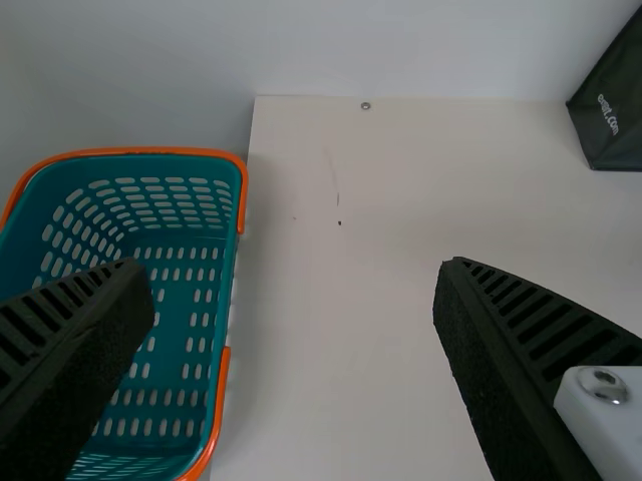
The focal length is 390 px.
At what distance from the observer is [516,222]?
0.503 metres

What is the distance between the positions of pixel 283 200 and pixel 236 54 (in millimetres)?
216

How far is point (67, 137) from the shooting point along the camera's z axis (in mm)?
668

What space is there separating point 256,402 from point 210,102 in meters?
0.447

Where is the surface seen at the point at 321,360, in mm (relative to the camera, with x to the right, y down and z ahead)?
(1, 136, 423)

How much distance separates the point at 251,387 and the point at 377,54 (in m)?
0.453

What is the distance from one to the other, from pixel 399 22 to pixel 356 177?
204 mm

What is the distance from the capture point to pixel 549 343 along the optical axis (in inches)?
3.07

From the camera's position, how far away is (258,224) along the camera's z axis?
498 mm

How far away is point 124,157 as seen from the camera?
1.592ft

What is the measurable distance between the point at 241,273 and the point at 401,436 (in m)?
0.249

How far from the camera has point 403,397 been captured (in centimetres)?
40.7

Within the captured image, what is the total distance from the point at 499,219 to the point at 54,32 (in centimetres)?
63.0

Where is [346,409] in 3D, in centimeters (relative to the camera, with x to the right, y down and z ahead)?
(2.6, 18.0, 40.1)

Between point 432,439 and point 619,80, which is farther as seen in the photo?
point 619,80

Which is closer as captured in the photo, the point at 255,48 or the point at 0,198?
the point at 255,48

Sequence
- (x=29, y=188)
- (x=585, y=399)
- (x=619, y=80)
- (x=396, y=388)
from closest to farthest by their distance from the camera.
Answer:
(x=585, y=399) < (x=396, y=388) < (x=29, y=188) < (x=619, y=80)

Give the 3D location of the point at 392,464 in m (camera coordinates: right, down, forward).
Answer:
(0.070, 0.225, 0.379)

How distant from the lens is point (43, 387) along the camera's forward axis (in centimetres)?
6.8

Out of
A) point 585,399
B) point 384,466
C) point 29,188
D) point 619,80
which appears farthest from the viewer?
point 619,80

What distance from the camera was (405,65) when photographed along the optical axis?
1.809ft

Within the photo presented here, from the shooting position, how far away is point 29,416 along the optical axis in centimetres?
6.4
